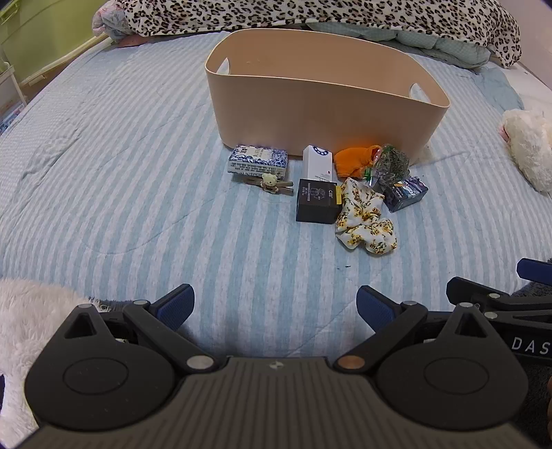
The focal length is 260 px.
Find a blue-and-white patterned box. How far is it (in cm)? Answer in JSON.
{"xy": [258, 162], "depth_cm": 26.9}
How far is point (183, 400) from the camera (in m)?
0.04
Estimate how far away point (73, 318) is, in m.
0.07
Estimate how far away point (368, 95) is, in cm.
22.1
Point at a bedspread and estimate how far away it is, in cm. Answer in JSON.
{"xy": [137, 172], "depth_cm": 30.1}
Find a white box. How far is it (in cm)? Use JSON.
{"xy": [317, 162], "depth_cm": 28.5}
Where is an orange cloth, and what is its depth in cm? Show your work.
Position in the image: (353, 160)
Endpoints: (356, 146), (359, 178)
Size in pixels = √((359 - 356)² + (178 - 146)²) = 32 px
True size ≈ 3.8 cm
Distance = focal length · true size / size in pixels = 260 · 3.8 / 32 = 30.9 cm
